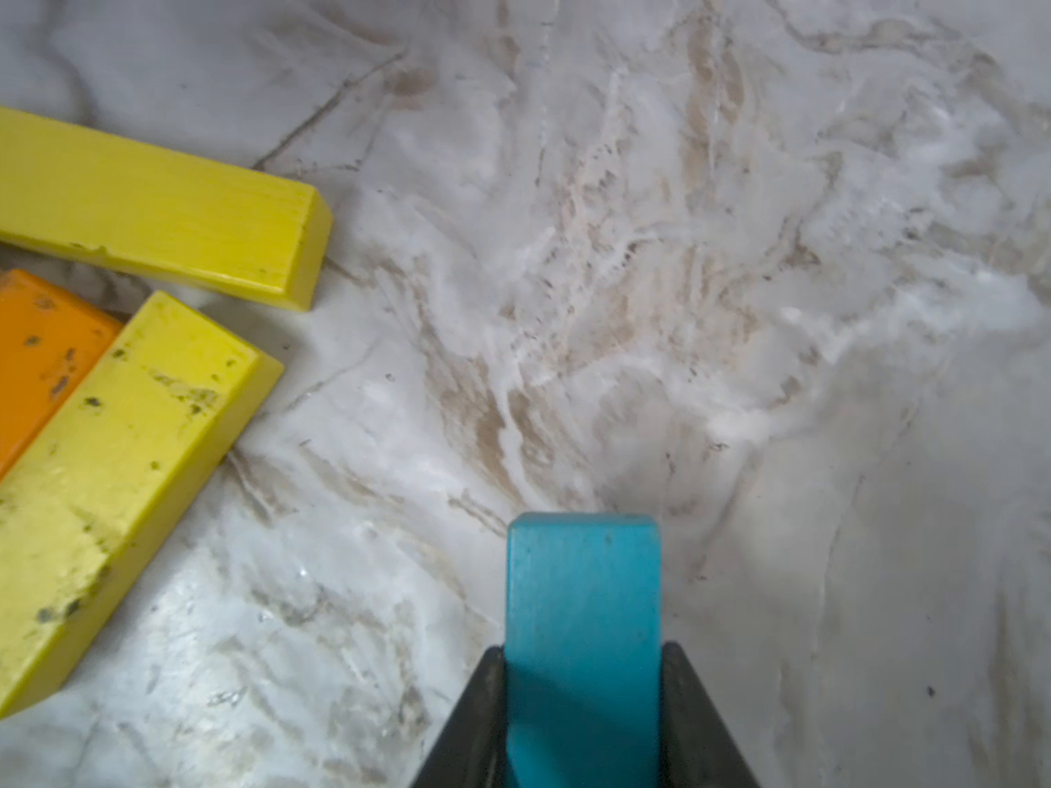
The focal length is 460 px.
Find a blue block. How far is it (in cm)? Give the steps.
Position in the image: (582, 649)
Edges: (506, 668), (660, 668)
Size in pixels = 660 − 506 = 154 px
Physical size ≈ 2.8 cm
Distance from the camera = focal length × physical size ÷ size in pixels = 460 × 2.8 ÷ 154 = 8.4 cm
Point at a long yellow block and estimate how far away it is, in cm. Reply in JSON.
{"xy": [75, 192], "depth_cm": 11.6}
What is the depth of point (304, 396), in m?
0.13
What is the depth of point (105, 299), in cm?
12.7
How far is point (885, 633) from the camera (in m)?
0.15
